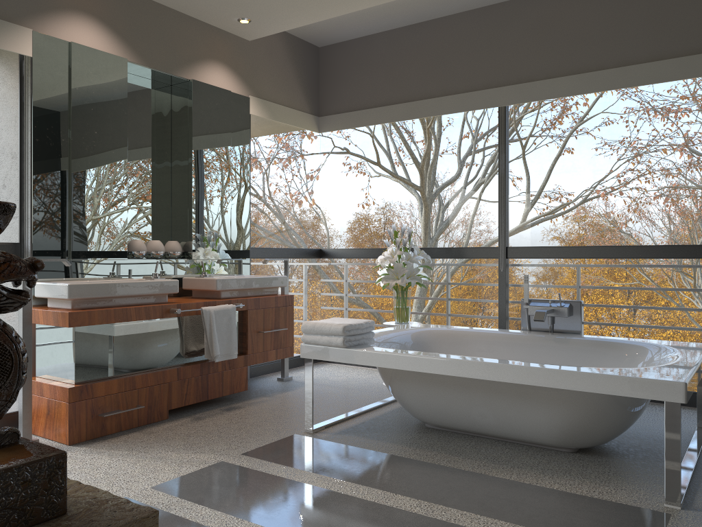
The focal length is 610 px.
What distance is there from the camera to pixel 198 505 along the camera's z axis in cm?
244

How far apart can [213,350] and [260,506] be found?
5.28ft

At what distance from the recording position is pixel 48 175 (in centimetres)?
360

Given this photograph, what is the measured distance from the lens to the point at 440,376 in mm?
3229

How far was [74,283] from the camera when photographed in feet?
10.9

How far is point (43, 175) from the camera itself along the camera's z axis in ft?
11.7

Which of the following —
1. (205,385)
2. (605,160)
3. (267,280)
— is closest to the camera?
(205,385)

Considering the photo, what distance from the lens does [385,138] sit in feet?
68.6

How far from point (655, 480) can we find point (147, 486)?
2242 millimetres

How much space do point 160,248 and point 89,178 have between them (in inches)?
28.3

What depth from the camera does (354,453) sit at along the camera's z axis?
3.10 metres

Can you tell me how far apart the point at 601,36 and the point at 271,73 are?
2.63 m

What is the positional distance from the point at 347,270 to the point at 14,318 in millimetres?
5349

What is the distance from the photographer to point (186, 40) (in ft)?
14.7

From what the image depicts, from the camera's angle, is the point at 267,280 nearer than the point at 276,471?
No

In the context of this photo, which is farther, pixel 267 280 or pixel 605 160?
pixel 605 160

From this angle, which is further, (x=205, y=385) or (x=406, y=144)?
(x=406, y=144)

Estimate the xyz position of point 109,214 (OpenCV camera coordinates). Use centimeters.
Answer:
(-156, -28, 392)

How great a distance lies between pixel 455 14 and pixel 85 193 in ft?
10.5

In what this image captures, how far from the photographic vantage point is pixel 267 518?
2320 millimetres

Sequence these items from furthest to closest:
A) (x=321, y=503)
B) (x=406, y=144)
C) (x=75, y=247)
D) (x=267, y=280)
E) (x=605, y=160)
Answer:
(x=406, y=144) → (x=605, y=160) → (x=267, y=280) → (x=75, y=247) → (x=321, y=503)

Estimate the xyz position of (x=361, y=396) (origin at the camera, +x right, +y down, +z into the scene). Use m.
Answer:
(0.08, 1.00, 4.35)

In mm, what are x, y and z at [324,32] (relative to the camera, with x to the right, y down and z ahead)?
(-235, -2000, 5414)
